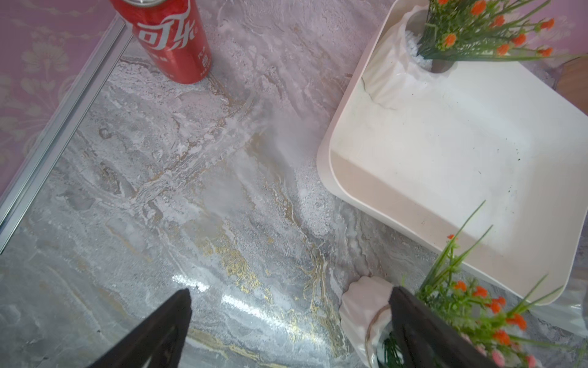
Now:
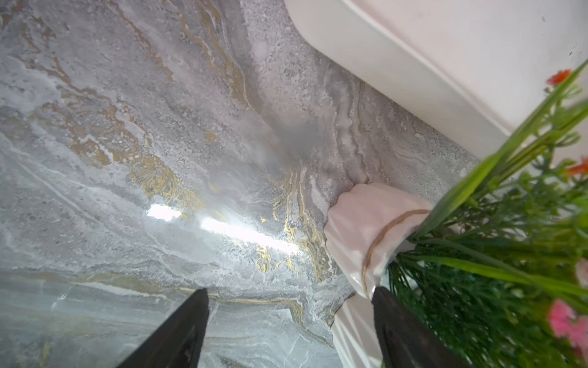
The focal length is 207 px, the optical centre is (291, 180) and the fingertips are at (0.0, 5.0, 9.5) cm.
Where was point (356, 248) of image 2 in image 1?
[361, 325]
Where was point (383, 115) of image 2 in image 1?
[378, 229]
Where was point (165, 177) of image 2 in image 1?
[240, 263]
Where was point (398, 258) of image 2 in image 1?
[390, 336]
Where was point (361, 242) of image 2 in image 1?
[364, 321]
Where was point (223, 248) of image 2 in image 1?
[267, 318]
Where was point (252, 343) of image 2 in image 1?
out of view
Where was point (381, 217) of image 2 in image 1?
[376, 303]
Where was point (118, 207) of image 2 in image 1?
[210, 281]
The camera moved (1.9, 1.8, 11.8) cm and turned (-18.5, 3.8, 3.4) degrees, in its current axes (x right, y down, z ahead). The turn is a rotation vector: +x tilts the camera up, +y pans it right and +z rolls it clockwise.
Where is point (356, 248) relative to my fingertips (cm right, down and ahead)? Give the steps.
Match in image 1: (361, 325)
Lens distortion: small
Without the rotation = (361, 325) rotated by (18.5, -3.8, -3.4) degrees = (342, 237)
Shift in x = 342 - 356 = -14 px
Pixels from centre = 342 - 291 = 51 px
Depth = (focal length × move right - pixels from centre × move ahead) / shift = (207 × 1.9 - 51 × 11.8) / (-14) = (393.3 - 601.8) / (-14) = -208.5 / (-14) = 14.9 cm
Right of the camera ≈ 4.7 cm
Down from the camera ≈ 4.6 cm
From the fingertips = (right, down, depth) - fingertips = (4.7, 4.6, 14.9) - (0.0, 5.0, 9.5) = (4.7, -0.4, 5.4) cm
Would closing now pinch that exact spot? no
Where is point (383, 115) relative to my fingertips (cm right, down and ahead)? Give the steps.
Match in image 1: (378, 229)
Lens distortion: small, but non-square pixels can throw off triangulation
Depth ≈ 20.0 cm
Right of the camera ≈ 8.9 cm
Down from the camera ≈ -5.9 cm
From the fingertips = (right, down, depth) - fingertips = (8.9, -5.9, 20.0) - (0.0, 5.0, 9.5) = (8.9, -10.9, 10.5) cm
Would closing now pinch that exact spot? no
